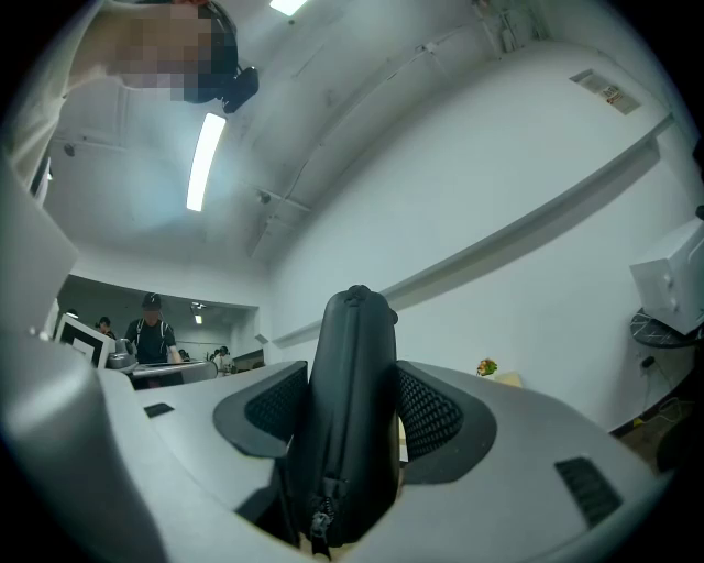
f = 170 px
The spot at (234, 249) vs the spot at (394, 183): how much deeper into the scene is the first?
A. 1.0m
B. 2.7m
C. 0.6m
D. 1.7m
D. 1.7m
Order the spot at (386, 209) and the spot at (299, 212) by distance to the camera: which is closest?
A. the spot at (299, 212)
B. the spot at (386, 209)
B. the spot at (386, 209)
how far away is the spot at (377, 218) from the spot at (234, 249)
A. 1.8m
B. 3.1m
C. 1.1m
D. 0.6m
B. 3.1m
